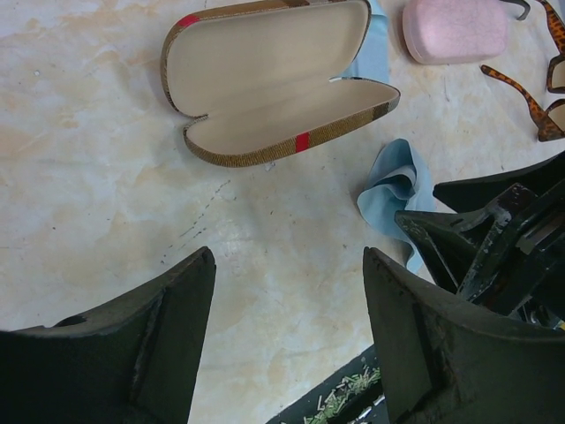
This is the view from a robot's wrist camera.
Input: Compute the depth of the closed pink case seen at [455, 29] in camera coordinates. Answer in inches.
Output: The depth is 12.5 inches.
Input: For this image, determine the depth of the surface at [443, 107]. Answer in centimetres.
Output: Estimated at 35.8 centimetres.
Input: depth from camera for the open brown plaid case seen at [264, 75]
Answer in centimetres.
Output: That's 24.0 centimetres.
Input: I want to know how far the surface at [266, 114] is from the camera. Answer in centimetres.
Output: That's 24.2 centimetres.
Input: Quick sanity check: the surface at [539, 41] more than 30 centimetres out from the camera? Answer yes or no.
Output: Yes.
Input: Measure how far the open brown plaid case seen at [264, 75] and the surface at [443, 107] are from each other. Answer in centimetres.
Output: Roughly 21.5 centimetres.
